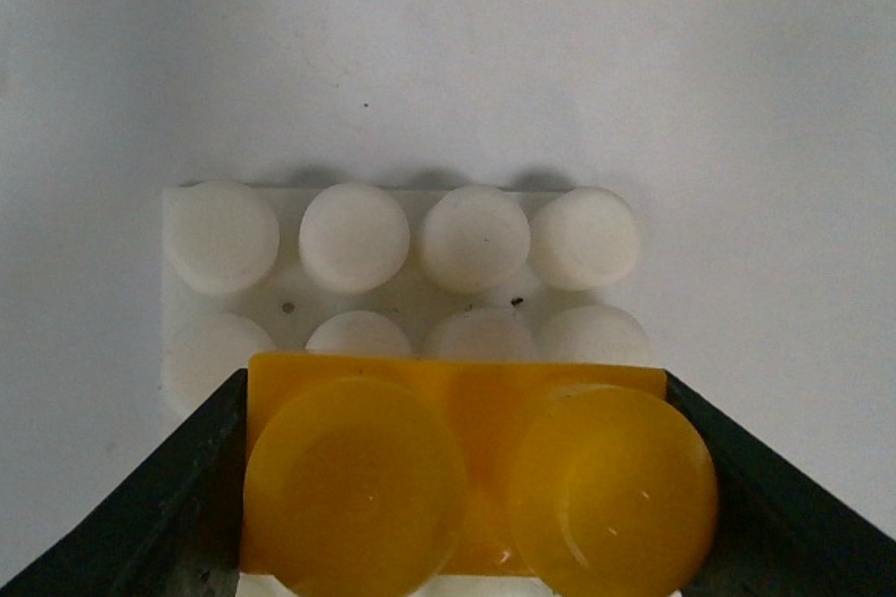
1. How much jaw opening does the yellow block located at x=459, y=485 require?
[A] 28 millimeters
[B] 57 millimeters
[A] 28 millimeters
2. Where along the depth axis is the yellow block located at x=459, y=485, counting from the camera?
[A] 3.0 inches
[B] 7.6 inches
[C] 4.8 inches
[A] 3.0 inches
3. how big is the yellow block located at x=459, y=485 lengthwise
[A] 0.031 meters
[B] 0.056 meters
[B] 0.056 meters
